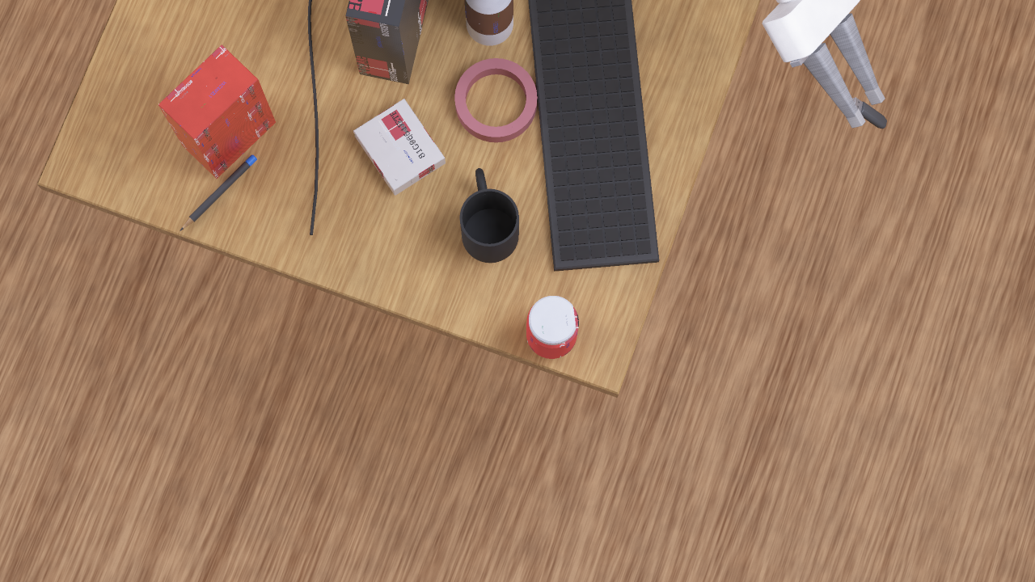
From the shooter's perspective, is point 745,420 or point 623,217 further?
point 745,420

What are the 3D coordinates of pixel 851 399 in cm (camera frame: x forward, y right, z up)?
(310.1, 53.1, -17.3)

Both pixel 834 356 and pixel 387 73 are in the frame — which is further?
pixel 834 356

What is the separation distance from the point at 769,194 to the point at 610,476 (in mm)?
530

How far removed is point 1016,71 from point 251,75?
1.47 m

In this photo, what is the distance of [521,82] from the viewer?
243.7cm

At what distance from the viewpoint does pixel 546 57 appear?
2449mm

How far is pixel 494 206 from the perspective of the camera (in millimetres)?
2409

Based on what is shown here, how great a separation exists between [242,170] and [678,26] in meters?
0.58

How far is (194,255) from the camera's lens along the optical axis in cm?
314.8

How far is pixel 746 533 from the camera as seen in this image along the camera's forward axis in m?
3.06

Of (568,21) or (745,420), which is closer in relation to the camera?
(568,21)

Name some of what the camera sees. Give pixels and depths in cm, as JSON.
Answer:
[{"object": "plug", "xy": [871, 114], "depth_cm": 206.4}]

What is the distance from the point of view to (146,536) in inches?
120.27

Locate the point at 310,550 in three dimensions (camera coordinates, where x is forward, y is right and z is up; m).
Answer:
(3.051, -0.323, -0.406)

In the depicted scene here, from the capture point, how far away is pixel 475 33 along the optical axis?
2441mm

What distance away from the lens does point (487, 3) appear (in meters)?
2.33

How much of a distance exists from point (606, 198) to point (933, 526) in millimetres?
972
